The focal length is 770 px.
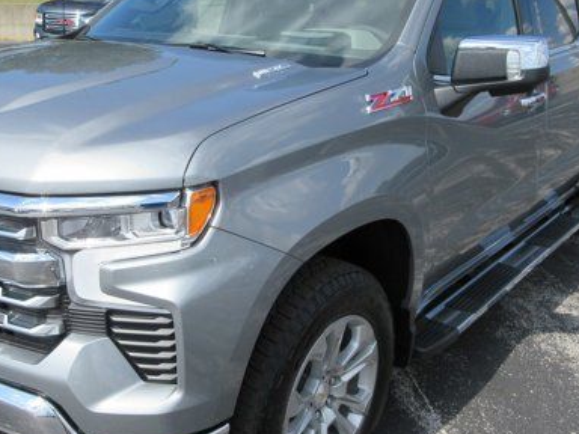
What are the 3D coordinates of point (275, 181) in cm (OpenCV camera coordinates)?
(-4, -10, 207)

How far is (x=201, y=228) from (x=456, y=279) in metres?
1.82

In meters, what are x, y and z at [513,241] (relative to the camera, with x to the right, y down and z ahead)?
(1.14, 0.13, 4.00)

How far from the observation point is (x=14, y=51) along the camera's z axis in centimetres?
297

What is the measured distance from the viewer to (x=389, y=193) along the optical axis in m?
2.50

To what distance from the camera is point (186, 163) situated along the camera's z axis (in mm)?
1859

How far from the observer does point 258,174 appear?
2.01 metres

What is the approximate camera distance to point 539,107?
3.65 metres

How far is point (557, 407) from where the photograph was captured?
3318mm

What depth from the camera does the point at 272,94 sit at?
7.49ft

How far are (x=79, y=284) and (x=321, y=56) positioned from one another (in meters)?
1.39

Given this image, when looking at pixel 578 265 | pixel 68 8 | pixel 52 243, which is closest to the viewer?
pixel 52 243

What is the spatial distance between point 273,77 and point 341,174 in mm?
413

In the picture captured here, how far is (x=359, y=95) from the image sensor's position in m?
2.46

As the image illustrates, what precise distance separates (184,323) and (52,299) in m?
0.34

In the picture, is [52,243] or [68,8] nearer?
[52,243]

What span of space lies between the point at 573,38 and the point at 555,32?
240 millimetres

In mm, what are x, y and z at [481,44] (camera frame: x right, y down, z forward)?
(677, -611, 2768)

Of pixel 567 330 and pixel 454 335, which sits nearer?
pixel 454 335

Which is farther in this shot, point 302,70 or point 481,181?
point 481,181

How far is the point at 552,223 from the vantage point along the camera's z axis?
453 cm

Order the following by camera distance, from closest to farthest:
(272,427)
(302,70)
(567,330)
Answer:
(272,427) < (302,70) < (567,330)

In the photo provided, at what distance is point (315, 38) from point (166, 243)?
1391 millimetres
